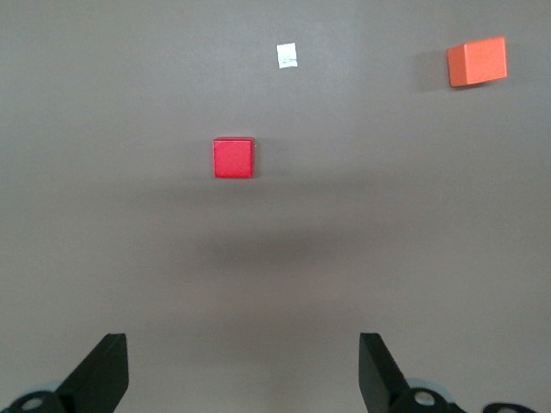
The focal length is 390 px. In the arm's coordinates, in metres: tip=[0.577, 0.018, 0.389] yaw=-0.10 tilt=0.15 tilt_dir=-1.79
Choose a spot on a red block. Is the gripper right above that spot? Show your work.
Red block: pixel (232, 151)
Going straight down, the gripper lands at: (266, 171)
Error right in the picture: about -0.041 m
Error up in the picture: about 0.035 m
Picture right, in the arm's axes = (cos(yaw), sin(yaw)) = (cos(-0.10), sin(-0.10)) = (0.995, -0.100)
Picture up, in the arm's axes = (-sin(yaw), cos(yaw)) = (0.100, 0.995)
Move = error right * picture right + error up * picture up = -0.041 * (0.995, -0.100) + 0.035 * (0.100, 0.995) = (-0.037, 0.039) m
Target = tip + move = (0.577, 0.018) + (-0.037, 0.039) = (0.540, 0.057) m
Distance to move = sqrt((-0.037)^2 + 0.039^2) = 0.054 m
Lined up (within 0.02 m)? 0.054 >= 0.02, so no
